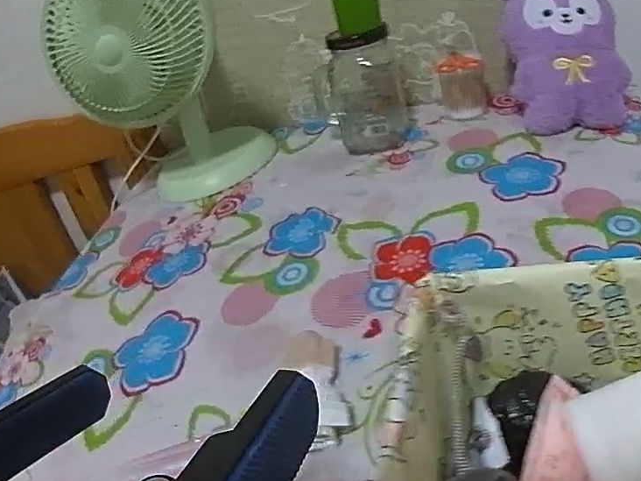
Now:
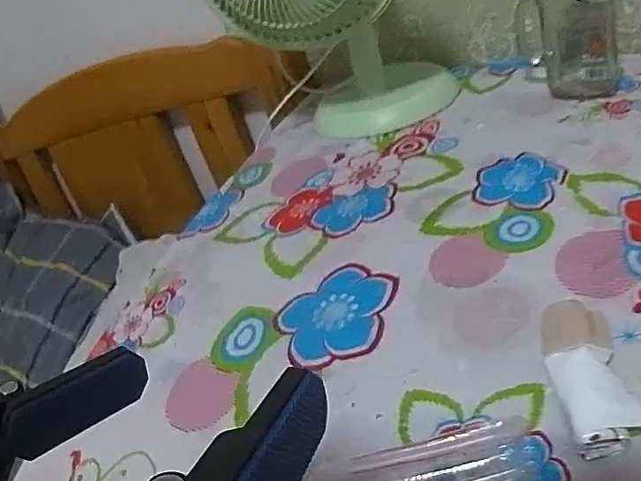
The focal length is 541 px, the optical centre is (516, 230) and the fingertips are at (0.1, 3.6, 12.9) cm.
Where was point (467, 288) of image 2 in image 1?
[245, 325]
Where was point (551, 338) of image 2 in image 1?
[290, 361]
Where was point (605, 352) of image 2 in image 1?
[329, 370]
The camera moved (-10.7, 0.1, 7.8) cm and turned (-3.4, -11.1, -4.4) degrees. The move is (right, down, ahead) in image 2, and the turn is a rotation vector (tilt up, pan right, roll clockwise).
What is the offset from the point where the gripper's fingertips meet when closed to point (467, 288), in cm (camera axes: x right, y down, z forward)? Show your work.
Match in image 1: (245, 325)
Lens distortion: too large to triangulate
Depth: about 33.7 cm
Right of the camera = (x - centre x) * depth / focal length = (467 - 516) * 33.7 / 541 = -3.1 cm
Down from the camera = (y - centre y) * depth / focal length = (288 - 230) * 33.7 / 541 = 3.6 cm
Offset = (right, down, depth) - fingertips = (-3.1, 3.6, 33.7) - (0.1, 3.6, 12.9) = (-3.2, 0.0, 20.8) cm
Is that point where the fingertips would close? no
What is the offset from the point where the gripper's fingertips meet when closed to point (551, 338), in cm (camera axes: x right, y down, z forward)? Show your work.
Match in image 1: (290, 361)
Lens distortion: too large to triangulate
Depth: about 27.8 cm
Right of the camera: about 1.8 cm
Down from the camera: about 5.7 cm
Offset = (right, down, depth) - fingertips = (1.8, 5.7, 27.8) - (0.1, 3.6, 12.9) = (1.7, 2.1, 14.9) cm
Is that point where the fingertips would close? no
